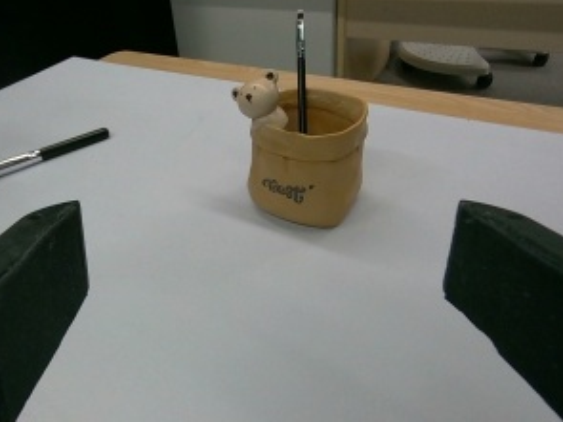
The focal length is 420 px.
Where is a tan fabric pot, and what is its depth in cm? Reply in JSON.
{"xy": [306, 172], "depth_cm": 26.7}
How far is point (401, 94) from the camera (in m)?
0.487
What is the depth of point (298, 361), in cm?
21.6
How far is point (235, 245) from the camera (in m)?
0.292
